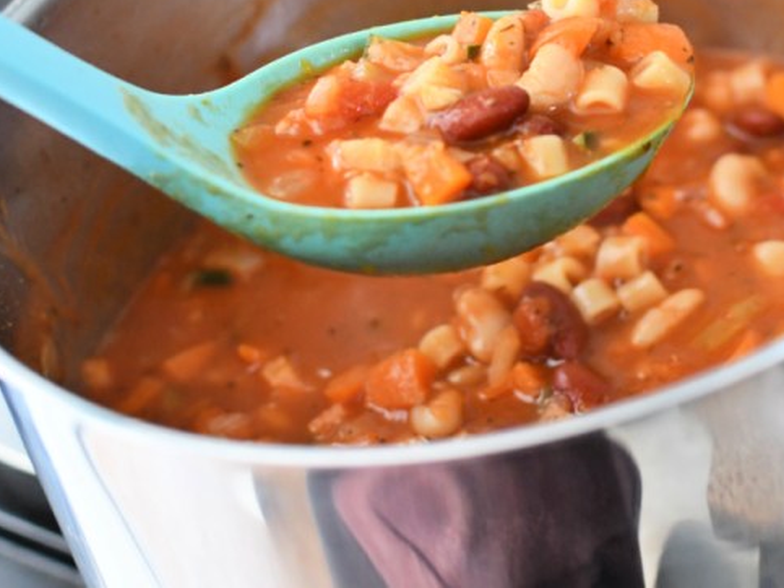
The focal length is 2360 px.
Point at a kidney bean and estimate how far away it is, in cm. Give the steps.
Pixel: (481, 114)
Edge pixels: (437, 129), (529, 96)
Span in pixels = √((529 − 437)² + (129 − 96)²) = 98 px
Actual span ≈ 1.6 cm
Depth = focal length × actual span ÷ span in pixels = 2360 × 1.6 ÷ 98 = 38.5 cm
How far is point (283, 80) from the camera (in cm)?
40.4
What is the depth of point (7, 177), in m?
0.414
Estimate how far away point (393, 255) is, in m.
0.377
